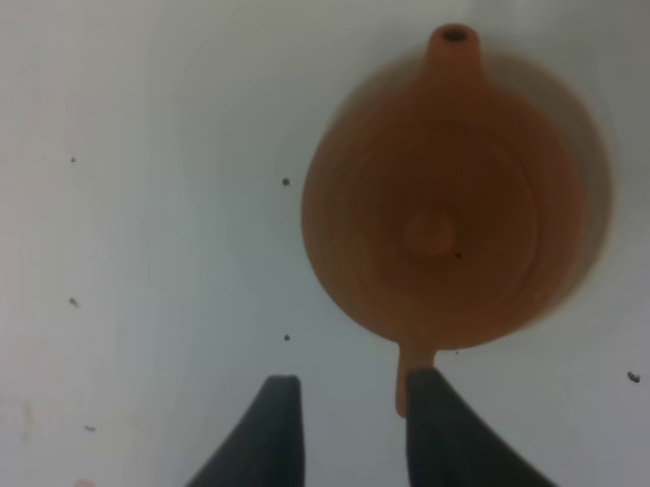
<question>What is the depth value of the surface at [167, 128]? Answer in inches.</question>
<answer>Maybe 10.5 in.</answer>
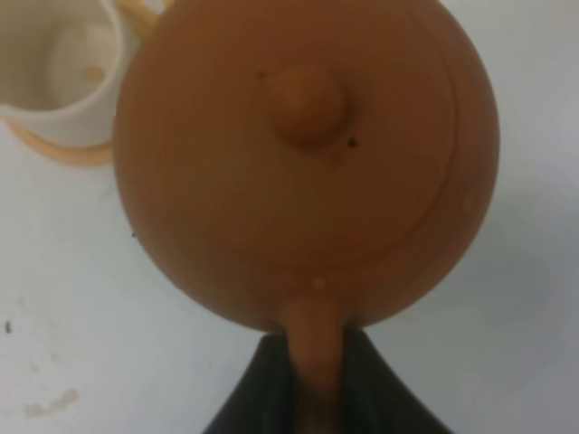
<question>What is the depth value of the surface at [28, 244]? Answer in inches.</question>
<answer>Maybe 8.7 in.</answer>
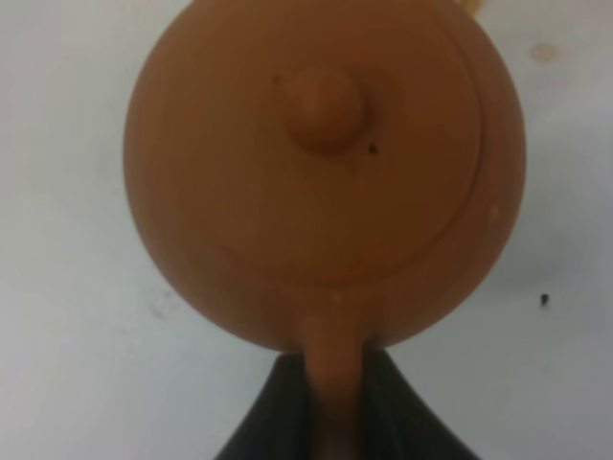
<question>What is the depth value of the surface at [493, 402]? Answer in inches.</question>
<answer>Maybe 8.4 in.</answer>
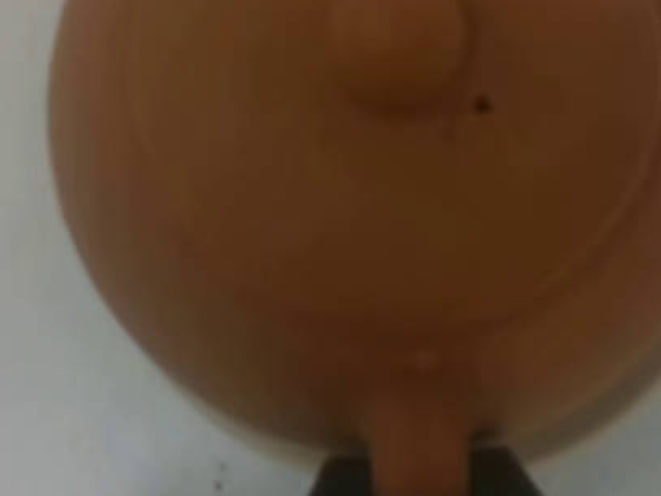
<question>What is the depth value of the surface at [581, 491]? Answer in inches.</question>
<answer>Maybe 6.5 in.</answer>
